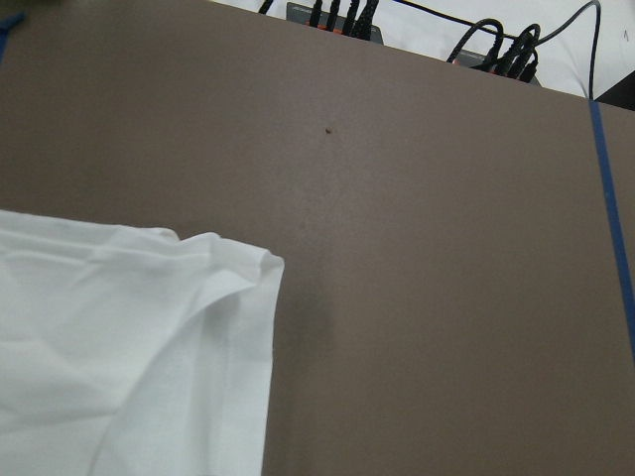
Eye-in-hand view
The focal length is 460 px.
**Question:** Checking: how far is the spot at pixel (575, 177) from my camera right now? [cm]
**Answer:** 32.8

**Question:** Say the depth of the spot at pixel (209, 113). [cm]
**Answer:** 26.0

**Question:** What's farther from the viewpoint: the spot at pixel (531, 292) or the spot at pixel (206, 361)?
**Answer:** spot at pixel (531, 292)

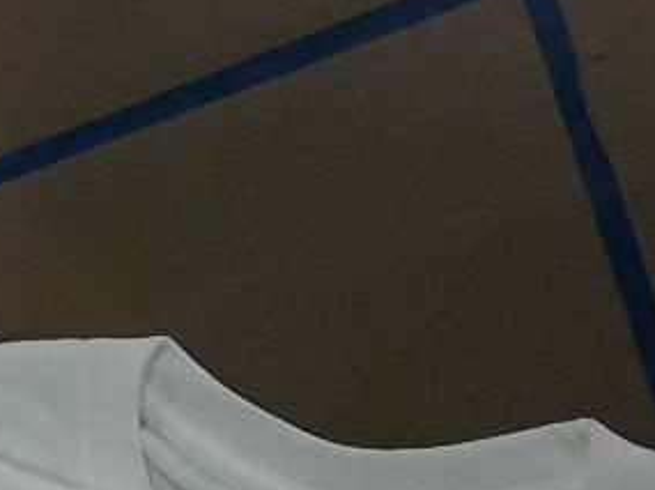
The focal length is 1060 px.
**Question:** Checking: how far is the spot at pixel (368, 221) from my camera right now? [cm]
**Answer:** 36.4

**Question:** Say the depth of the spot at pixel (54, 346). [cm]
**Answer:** 37.4

